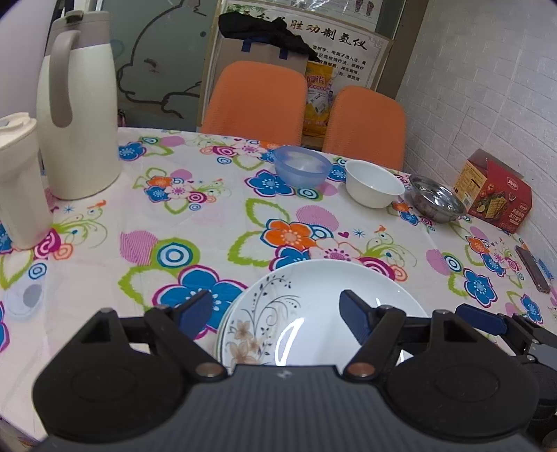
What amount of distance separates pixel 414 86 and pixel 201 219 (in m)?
1.379

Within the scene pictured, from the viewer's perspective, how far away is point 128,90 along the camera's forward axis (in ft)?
3.860

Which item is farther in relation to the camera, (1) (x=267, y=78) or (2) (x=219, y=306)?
(1) (x=267, y=78)

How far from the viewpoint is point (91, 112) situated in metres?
0.229

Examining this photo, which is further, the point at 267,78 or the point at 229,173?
the point at 267,78

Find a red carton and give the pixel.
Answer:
(494, 191)

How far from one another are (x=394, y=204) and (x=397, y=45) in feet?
4.136

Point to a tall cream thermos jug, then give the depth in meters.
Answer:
[80, 111], 0.212 meters

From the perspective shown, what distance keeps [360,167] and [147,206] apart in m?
0.375

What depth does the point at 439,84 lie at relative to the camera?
3.076 ft

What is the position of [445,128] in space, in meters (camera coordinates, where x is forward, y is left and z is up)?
(0.922, -0.695, 0.452)

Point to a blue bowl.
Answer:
(302, 170)

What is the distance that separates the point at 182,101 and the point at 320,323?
1.515 m

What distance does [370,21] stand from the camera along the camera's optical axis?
1010mm

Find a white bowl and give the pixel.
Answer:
(374, 188)

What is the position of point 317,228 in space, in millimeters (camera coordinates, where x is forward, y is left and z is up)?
(355, -41, 3)

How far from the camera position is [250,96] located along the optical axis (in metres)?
0.859

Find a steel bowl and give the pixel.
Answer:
(437, 203)

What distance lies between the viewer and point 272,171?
1.492ft

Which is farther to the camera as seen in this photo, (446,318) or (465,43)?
(465,43)

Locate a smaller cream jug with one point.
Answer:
[21, 181]

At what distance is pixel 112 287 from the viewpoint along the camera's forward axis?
207mm

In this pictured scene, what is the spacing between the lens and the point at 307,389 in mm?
53
